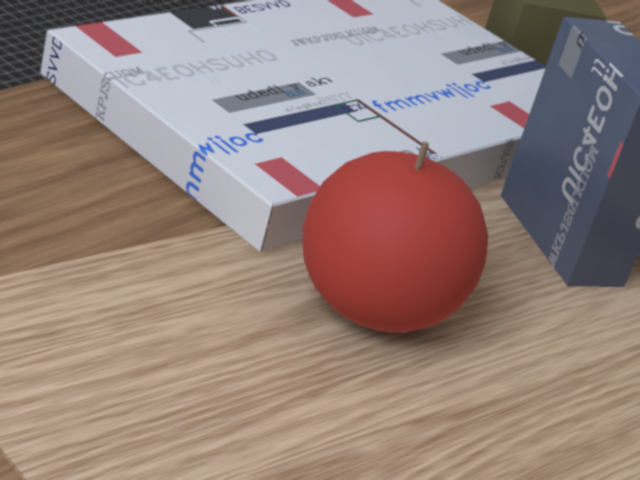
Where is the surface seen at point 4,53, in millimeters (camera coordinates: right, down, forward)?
(-423, -250, 1985)

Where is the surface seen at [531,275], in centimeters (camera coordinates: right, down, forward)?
(8.5, 1.4, 59.4)

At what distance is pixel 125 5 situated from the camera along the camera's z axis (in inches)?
86.87

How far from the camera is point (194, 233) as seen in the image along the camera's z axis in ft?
1.84

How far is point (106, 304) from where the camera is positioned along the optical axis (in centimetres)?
50.9

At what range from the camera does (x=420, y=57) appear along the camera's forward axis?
695 mm

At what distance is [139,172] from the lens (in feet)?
1.94

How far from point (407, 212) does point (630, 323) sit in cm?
13.1

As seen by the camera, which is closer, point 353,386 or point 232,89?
point 353,386

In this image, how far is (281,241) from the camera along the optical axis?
56.5 centimetres

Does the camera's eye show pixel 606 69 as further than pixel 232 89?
No

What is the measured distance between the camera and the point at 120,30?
2.106 feet

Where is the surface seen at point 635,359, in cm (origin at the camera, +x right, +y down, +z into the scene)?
(11.9, 4.5, 56.0)

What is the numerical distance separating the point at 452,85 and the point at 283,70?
8.2 centimetres

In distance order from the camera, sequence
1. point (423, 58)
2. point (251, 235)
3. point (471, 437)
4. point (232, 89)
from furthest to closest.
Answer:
1. point (423, 58)
2. point (232, 89)
3. point (251, 235)
4. point (471, 437)

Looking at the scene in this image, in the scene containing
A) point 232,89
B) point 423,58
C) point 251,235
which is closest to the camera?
point 251,235

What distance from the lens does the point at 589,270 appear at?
591 millimetres

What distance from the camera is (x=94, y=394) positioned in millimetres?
467

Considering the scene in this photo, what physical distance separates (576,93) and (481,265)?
108 millimetres

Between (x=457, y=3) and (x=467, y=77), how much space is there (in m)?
0.15

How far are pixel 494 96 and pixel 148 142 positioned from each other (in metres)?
0.17

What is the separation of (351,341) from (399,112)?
148mm
